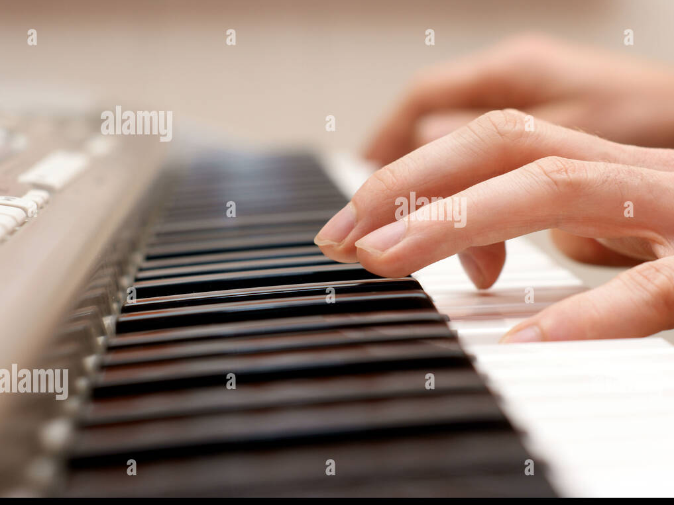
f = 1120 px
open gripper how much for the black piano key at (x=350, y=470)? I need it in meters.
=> 0.009 m
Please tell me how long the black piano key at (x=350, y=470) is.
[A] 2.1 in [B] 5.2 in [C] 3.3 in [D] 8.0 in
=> [C]
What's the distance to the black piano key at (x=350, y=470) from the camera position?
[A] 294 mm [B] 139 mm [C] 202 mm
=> [C]
